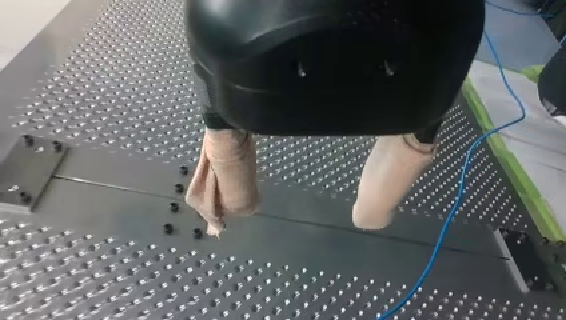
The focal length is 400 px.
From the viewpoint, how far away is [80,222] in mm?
404

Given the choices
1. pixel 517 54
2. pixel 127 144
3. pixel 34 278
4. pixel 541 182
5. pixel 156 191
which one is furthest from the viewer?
pixel 517 54

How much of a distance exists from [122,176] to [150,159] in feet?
0.140

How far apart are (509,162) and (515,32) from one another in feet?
2.505

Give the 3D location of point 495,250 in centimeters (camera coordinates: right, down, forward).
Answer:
(28.4, 10.6, 55.6)

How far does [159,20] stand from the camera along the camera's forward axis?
2.453 feet

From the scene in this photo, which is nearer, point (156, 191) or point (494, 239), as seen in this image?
point (156, 191)

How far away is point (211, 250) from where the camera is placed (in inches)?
16.70

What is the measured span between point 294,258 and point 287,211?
0.068 meters

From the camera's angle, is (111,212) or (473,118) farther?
(473,118)

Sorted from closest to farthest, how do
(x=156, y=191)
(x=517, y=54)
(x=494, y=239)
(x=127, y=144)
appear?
(x=156, y=191) < (x=127, y=144) < (x=494, y=239) < (x=517, y=54)

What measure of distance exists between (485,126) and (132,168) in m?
0.679

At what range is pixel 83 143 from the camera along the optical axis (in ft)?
1.574

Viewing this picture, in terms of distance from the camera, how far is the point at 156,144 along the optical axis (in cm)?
51.4

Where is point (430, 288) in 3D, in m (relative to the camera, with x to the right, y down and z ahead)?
(0.166, 0.135, 0.473)

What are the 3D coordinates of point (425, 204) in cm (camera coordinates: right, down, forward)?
(19.7, 4.6, 58.3)

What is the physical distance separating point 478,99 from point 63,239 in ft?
2.792

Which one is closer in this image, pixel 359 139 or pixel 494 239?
pixel 494 239

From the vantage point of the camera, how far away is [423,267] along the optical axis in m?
0.494

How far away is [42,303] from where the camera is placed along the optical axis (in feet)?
1.114

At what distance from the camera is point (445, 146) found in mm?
718

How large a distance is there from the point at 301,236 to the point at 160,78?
33.7 cm

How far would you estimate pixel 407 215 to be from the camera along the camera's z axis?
21.88 inches
